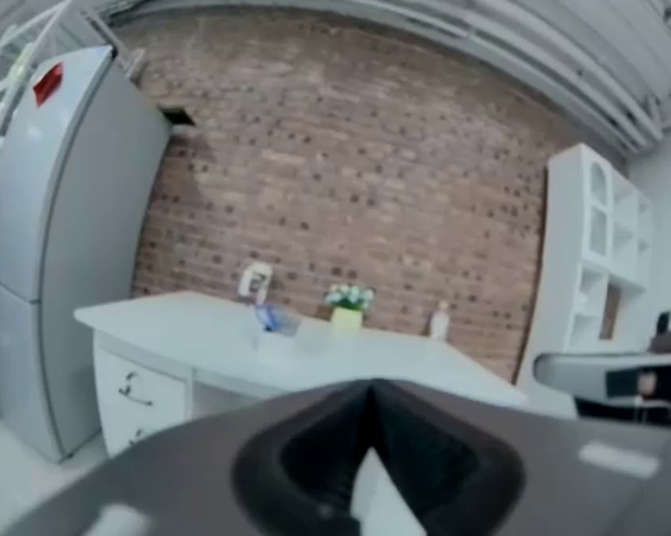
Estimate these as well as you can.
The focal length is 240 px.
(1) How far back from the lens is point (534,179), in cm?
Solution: 112 cm
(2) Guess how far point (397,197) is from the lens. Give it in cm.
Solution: 108 cm
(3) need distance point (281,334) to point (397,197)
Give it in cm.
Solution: 82 cm
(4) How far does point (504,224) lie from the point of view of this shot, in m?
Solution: 1.11 m
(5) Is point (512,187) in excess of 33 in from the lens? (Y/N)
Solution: Y
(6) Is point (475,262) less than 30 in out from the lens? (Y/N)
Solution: N
